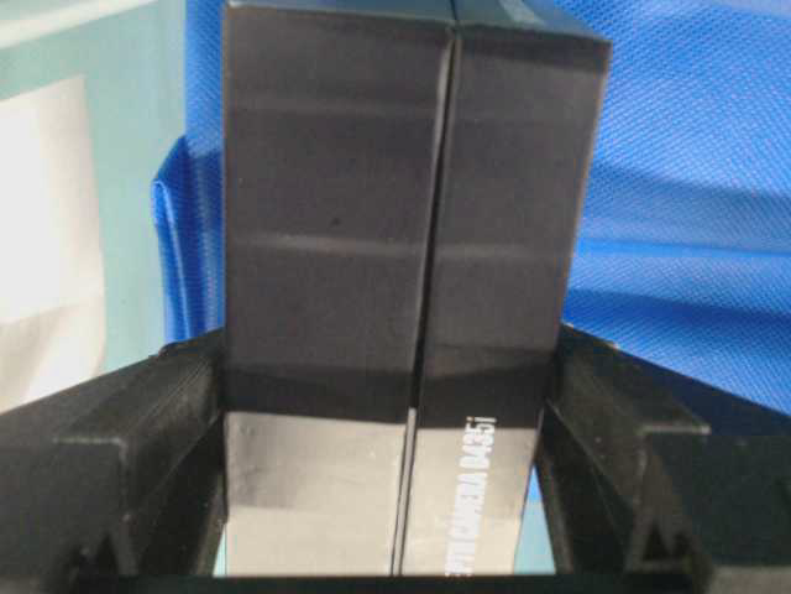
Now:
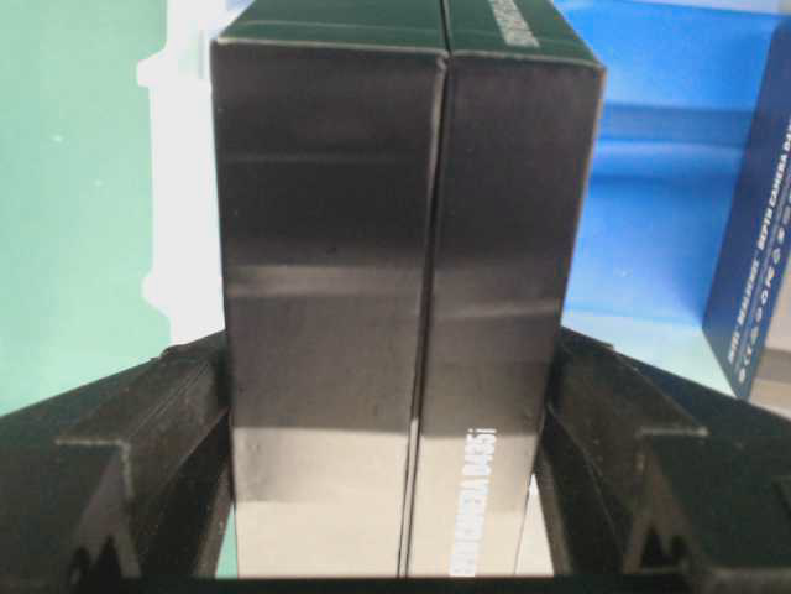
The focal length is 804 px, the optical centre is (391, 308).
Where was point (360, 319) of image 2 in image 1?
moved
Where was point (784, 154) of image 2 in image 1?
out of view
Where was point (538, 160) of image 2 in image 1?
moved
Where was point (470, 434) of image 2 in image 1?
moved
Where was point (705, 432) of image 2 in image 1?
on the gripper
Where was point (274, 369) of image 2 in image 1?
moved
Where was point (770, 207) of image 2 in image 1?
out of view
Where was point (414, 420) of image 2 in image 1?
moved
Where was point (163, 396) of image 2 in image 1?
on the gripper
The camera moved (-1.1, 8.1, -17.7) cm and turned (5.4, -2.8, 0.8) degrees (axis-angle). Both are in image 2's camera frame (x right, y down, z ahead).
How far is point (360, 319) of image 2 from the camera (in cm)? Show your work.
In image 1: it moved, so can't triangulate
Estimated depth ≈ 11.4 cm
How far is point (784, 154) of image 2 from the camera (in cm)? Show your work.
In image 1: out of view, so can't triangulate
Estimated depth ≈ 31.0 cm
